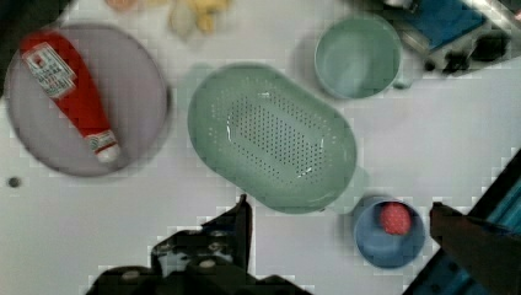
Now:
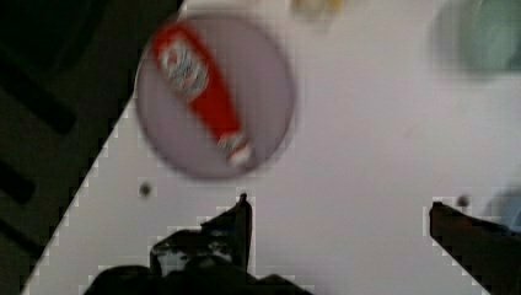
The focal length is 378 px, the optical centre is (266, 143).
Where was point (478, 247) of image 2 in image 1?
on the gripper
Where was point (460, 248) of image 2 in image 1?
on the gripper
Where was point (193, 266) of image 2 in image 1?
on the gripper
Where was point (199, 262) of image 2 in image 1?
on the gripper
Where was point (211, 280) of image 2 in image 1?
on the gripper
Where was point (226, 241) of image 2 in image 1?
on the gripper
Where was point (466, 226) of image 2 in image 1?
on the gripper
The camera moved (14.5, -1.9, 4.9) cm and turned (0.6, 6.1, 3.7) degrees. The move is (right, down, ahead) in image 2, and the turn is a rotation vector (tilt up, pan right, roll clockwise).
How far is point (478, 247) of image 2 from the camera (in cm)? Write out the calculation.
In image 1: it moves with the camera, so can't triangulate
Depth ≈ 13.5 cm
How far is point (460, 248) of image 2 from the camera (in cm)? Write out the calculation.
In image 1: it moves with the camera, so can't triangulate
Depth ≈ 14.9 cm
